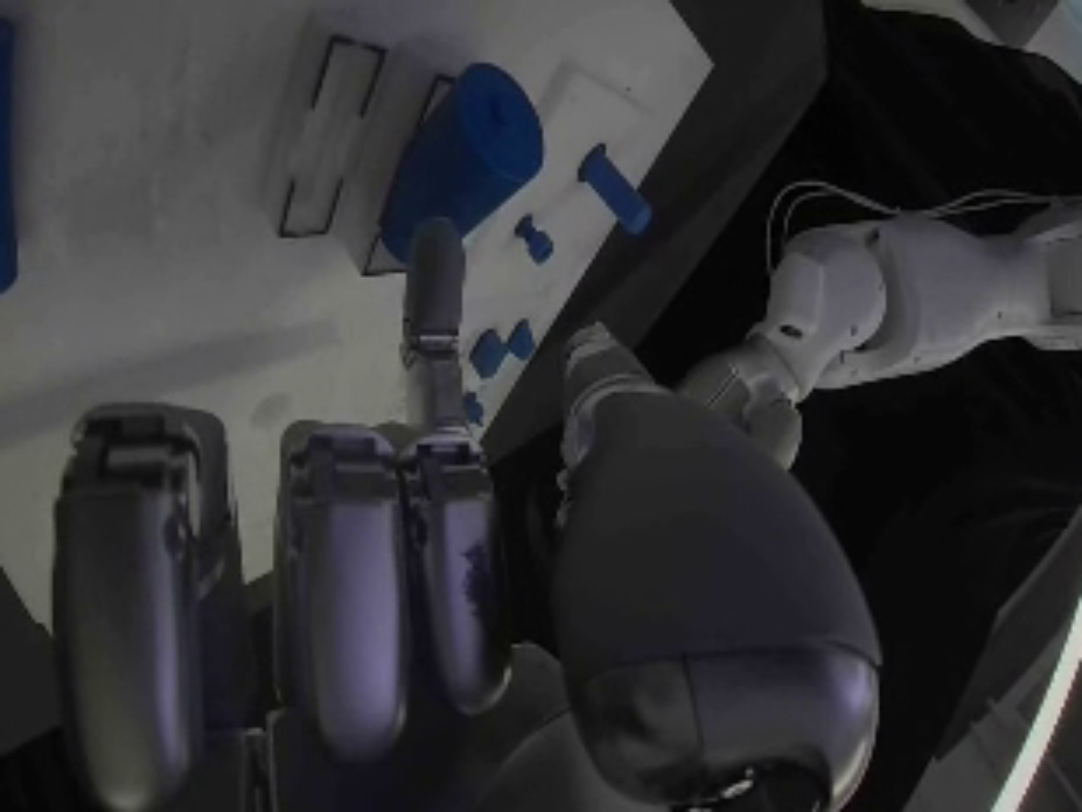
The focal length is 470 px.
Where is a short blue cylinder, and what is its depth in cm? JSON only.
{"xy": [481, 141], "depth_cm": 12.6}
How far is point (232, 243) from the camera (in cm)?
13.7
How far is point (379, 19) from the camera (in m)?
0.12
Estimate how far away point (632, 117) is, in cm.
25.5
